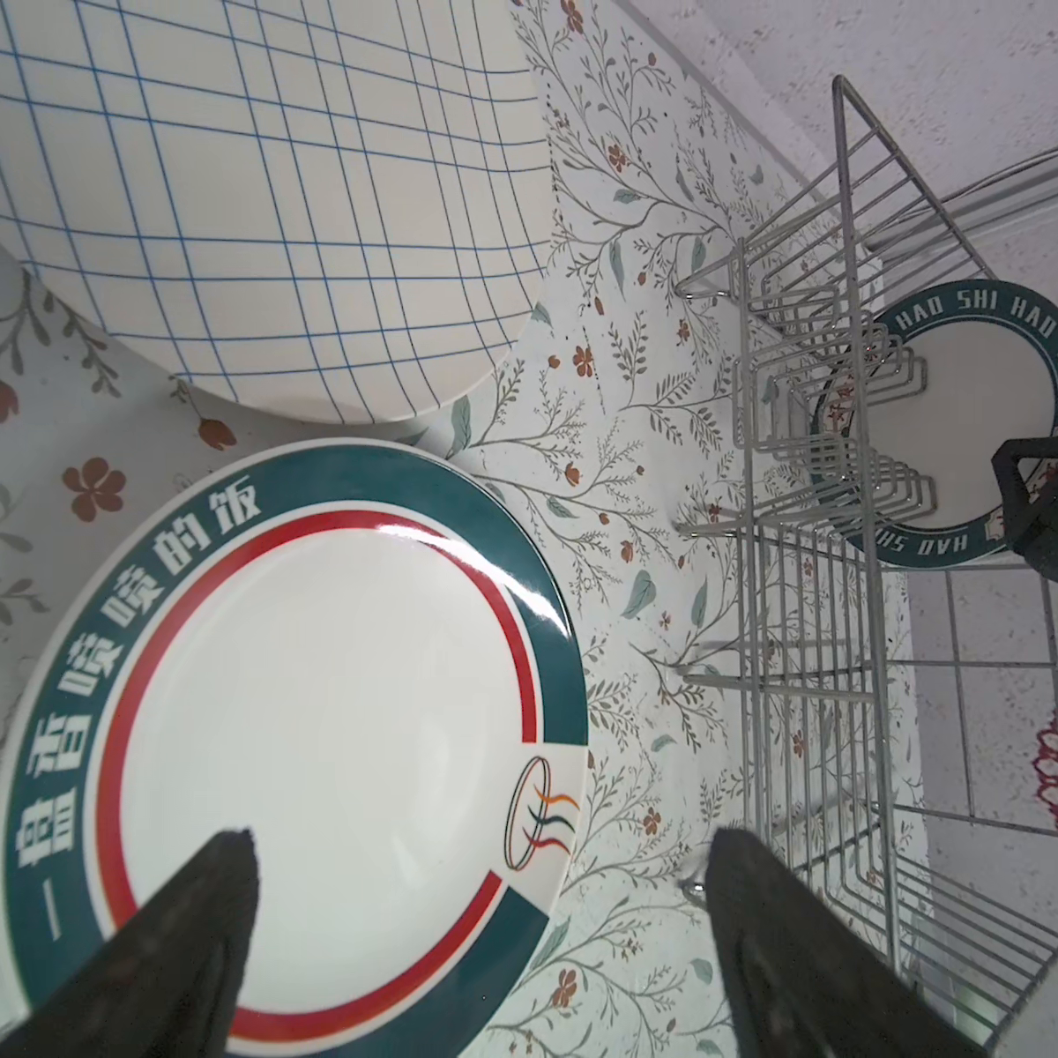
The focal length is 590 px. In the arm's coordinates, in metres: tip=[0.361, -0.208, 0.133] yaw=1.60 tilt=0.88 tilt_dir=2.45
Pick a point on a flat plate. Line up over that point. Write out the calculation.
Flat plate: pixel (328, 715)
Spot straight below the gripper: (252, 739)
Gap right in the image ≈ 0.026 m
Gap up in the image ≈ 0.004 m
Image right, in the arm's axes = (cos(yaw), sin(yaw)) = (cos(1.60), sin(1.60)) = (-0.029, 1.000)
Image up, in the arm's axes = (-sin(yaw), cos(yaw)) = (-1.000, -0.029)
Move = gap right * image right + gap up * image up = 0.026 * (-0.029, 1.000) + 0.004 * (-1.000, -0.029) = (-0.005, 0.026) m
Goal = tip + move = (0.361, -0.208) + (-0.005, 0.026) = (0.356, -0.182) m
Distance to move = sqrt((-0.005)^2 + 0.026^2) = 0.026 m
Lined up before moving (within 0.02 m)? 0.026 >= 0.02, so no
